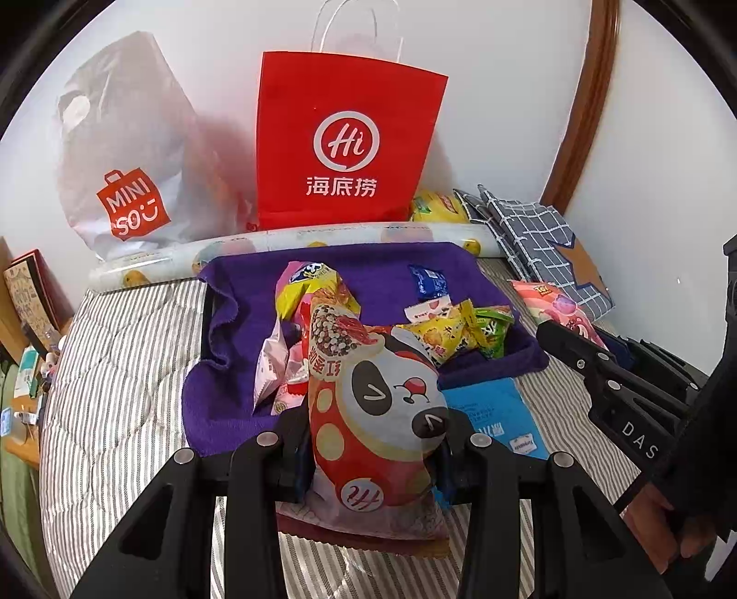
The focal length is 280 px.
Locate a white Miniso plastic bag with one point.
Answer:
[125, 151]

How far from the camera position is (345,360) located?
83mm

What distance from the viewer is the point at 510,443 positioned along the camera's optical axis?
0.173m

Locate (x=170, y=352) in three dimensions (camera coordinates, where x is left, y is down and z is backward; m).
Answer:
(0.211, 0.040, -0.237)

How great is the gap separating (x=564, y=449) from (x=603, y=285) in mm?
413

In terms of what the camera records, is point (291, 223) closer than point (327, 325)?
No

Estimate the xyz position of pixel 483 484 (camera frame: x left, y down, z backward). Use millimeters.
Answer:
(-28, 44, -60)

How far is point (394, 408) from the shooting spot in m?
0.077

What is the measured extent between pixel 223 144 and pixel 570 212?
795 millimetres

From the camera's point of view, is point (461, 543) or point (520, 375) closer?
point (461, 543)

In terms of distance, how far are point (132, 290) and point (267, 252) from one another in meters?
0.203

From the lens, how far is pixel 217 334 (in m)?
0.235

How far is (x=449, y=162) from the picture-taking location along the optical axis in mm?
500

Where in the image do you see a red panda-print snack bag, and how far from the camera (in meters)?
[372,415], 0.074 meters

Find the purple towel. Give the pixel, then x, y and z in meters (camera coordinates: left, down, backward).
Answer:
(239, 285), at (0.159, -0.034, -0.305)

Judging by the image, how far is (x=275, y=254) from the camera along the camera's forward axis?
0.317m

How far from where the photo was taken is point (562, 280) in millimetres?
416

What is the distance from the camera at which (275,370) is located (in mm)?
199

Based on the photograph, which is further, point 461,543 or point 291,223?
point 291,223

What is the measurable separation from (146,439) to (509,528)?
270mm

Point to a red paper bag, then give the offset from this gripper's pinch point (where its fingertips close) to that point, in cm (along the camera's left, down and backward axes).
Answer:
[343,142], offset (3.9, -25.0, -17.8)

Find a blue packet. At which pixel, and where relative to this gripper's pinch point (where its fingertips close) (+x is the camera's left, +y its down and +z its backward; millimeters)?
[497, 415], offset (-92, 41, -57)
